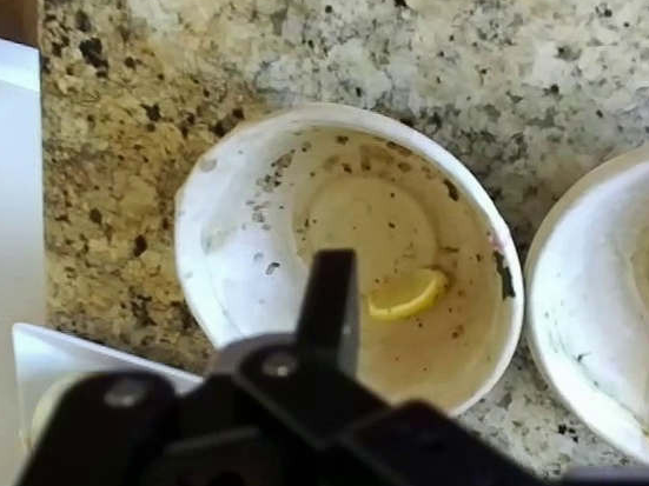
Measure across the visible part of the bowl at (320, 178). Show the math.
Physical span ≈ 19.9 cm
Edges: (178, 193), (522, 301)
Span in pixels = sqrt((522 - 178)^2 + (301 - 193)^2) = 361 px
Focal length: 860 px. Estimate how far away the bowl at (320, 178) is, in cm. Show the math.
Distance from the camera = focal length * physical span / span in pixels = 860 * 19.9 / 361 = 47.4 cm
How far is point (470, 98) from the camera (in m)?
0.474
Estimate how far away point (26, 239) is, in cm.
116.9
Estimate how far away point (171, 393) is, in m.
0.109
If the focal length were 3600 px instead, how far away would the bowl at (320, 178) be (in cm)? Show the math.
Distance from the camera = focal length * physical span / span in pixels = 3600 * 19.9 / 361 = 198.4 cm
